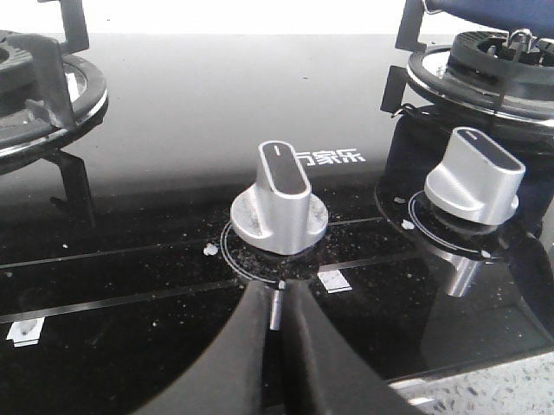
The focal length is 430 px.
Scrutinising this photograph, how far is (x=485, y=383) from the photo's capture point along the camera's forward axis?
0.473 feet

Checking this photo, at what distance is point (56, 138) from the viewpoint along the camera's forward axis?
0.25 metres

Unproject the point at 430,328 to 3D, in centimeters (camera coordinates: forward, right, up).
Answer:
(16.2, 5.8, -5.2)

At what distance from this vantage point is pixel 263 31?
563 millimetres

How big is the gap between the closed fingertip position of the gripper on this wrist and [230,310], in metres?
0.05

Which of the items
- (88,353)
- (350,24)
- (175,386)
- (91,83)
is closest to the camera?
(175,386)

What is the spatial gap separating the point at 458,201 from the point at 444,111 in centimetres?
15.9

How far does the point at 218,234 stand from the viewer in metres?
0.20

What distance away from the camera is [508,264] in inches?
7.66

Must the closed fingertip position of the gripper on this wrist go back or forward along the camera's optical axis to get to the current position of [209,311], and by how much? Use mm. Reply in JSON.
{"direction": "forward", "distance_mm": 44}

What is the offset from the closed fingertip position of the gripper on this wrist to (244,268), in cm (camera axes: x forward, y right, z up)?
(6.3, -1.3, 0.0)

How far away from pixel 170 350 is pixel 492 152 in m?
0.16

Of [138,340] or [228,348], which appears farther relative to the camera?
[138,340]

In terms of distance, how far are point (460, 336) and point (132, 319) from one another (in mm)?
120

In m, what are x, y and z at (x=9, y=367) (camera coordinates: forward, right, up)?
(0.137, -0.085, -0.057)

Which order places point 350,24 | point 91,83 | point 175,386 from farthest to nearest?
point 350,24, point 91,83, point 175,386

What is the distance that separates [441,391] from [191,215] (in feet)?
0.42

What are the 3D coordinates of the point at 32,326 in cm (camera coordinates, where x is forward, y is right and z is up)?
(15.0, -8.5, -4.8)

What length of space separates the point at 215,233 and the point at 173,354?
6.3cm

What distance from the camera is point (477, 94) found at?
336 millimetres

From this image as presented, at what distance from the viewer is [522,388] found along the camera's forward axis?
0.14 m

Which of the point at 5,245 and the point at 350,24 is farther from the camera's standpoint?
the point at 350,24

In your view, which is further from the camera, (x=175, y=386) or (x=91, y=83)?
(x=91, y=83)

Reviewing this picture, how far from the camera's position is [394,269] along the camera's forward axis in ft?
0.61

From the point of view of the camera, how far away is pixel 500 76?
13.37 inches

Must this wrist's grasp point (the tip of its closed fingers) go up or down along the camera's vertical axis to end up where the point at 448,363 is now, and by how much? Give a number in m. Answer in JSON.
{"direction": "down", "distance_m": 0.027}

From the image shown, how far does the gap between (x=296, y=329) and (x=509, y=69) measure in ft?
1.07
